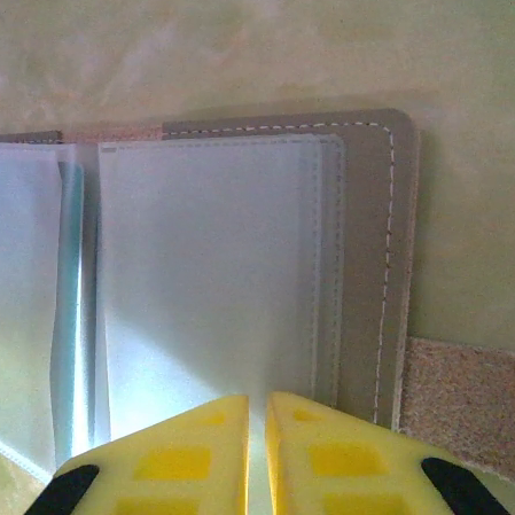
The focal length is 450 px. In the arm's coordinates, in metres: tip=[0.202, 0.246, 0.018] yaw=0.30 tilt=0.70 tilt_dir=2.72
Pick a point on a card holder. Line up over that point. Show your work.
Card holder: pixel (215, 275)
Where the gripper would land: (277, 404)
Gap right in the image ~ -0.009 m
Gap up in the image ~ 0.029 m
Image right, in the arm's axes = (cos(yaw), sin(yaw)) = (cos(0.30), sin(0.30)) = (0.955, 0.296)
Image up, in the arm's axes = (-sin(yaw), cos(yaw)) = (-0.296, 0.955)
Move = gap right * image right + gap up * image up = -0.009 * (0.955, 0.296) + 0.029 * (-0.296, 0.955) = (-0.017, 0.025) m
Target = tip + move = (0.202, 0.246) + (-0.017, 0.025) = (0.185, 0.271) m
Distance to move = sqrt((-0.017)**2 + 0.025**2) = 0.030 m
Lined up before moving (within 0.02 m)? 0.030 >= 0.02, so no
